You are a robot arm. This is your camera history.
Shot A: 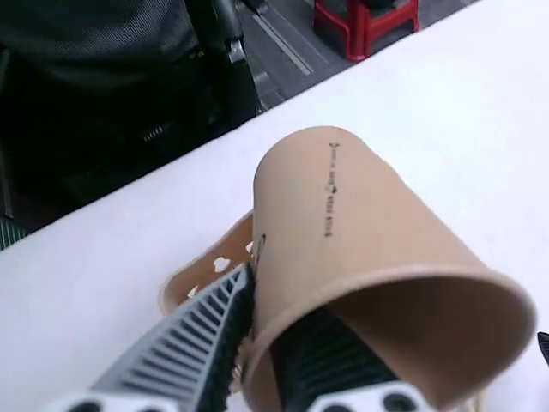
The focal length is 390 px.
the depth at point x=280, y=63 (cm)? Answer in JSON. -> {"value_cm": 139.4}
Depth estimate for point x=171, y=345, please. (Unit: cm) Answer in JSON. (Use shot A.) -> {"value_cm": 9.6}
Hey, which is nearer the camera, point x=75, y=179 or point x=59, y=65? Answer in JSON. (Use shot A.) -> {"value": "point x=59, y=65"}
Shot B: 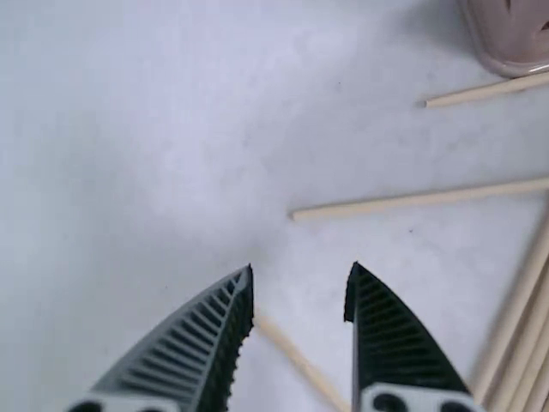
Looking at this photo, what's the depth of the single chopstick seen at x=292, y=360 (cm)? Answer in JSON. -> {"value_cm": 16.6}
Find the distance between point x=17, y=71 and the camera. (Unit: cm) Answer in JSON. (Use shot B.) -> {"value_cm": 20.8}
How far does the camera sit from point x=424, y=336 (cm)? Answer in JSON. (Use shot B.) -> {"value_cm": 9.7}
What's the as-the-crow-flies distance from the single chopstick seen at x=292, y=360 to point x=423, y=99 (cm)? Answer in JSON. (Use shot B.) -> {"value_cm": 12.6}
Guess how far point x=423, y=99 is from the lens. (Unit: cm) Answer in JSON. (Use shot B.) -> {"value_cm": 17.2}
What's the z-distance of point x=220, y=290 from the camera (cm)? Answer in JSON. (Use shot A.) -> {"value_cm": 11.9}
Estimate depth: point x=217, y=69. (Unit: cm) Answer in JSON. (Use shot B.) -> {"value_cm": 18.8}
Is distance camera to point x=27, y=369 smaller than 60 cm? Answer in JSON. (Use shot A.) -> {"value": true}
